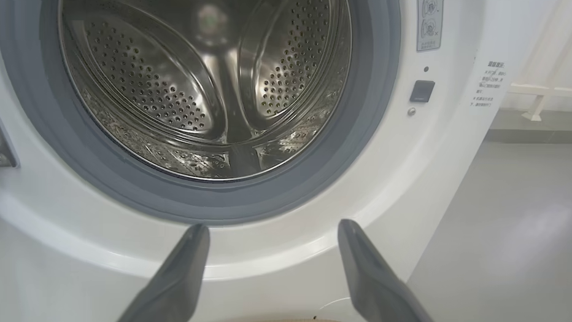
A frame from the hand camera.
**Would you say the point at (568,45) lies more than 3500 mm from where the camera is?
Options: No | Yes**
No

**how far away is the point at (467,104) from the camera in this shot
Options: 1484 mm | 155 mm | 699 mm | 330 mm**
330 mm

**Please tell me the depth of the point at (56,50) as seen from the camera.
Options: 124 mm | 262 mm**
262 mm

